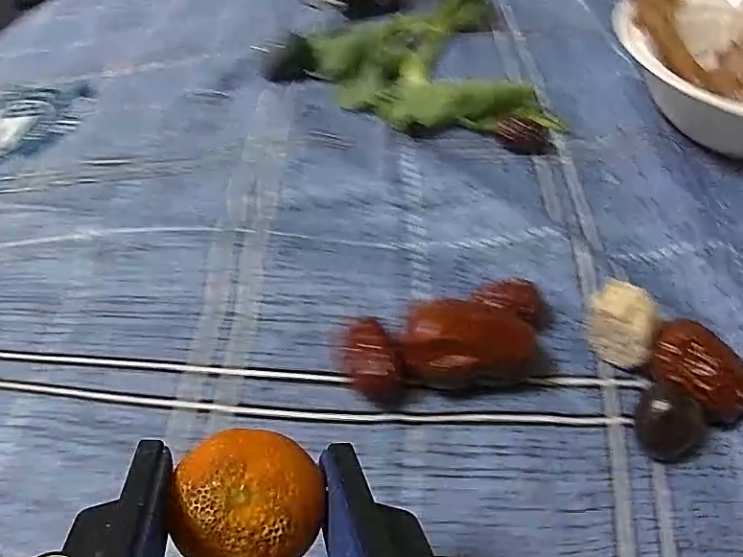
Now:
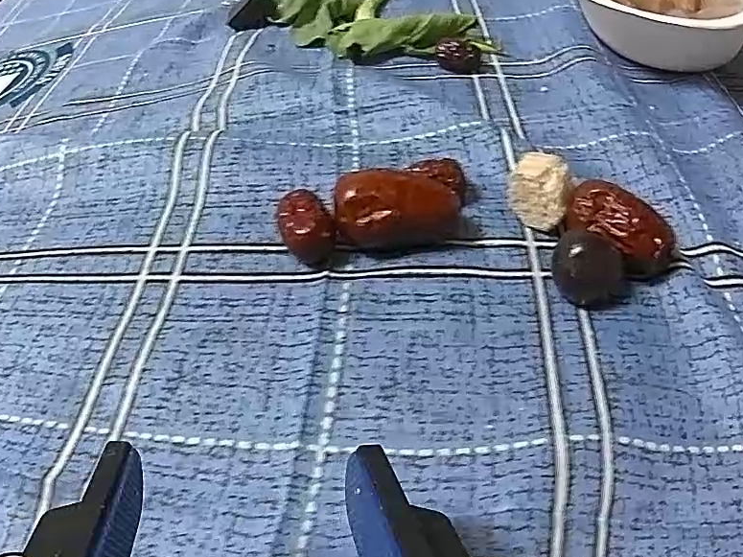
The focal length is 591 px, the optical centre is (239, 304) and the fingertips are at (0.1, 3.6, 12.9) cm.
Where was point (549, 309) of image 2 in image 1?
[626, 463]
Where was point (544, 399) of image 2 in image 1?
out of view
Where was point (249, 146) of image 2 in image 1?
[299, 243]
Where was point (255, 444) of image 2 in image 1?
out of view
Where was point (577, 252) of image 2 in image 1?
[662, 409]
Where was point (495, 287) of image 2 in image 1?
[570, 437]
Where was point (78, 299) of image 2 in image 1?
[111, 424]
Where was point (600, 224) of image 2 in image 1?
[684, 374]
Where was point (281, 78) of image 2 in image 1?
[330, 155]
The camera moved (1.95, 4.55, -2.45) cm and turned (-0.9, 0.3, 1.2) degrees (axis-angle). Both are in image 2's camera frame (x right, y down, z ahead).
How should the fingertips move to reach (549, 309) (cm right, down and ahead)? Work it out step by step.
Same point in image 1: (626, 463)
Lens distortion: too large to triangulate
Depth by eye ≈ 18.4 cm
Right of the camera ≈ 10.7 cm
Down from the camera ≈ 0.2 cm
Offset = (right, down, depth) - fingertips = (10.7, 0.2, 18.4) - (0.1, 3.6, 12.9) = (10.6, -3.4, 5.5) cm
Is that point where the fingertips would close? no
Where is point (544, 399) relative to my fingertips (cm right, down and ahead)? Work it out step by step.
Same point in image 1: out of view, so can't triangulate
Depth by eye ≈ 16.2 cm
Right of the camera ≈ 9.3 cm
Down from the camera ≈ 2.9 cm
Offset = (right, down, depth) - fingertips = (9.3, 2.9, 16.2) - (0.1, 3.6, 12.9) = (9.2, -0.7, 3.3) cm
Is that point where the fingertips would close? no
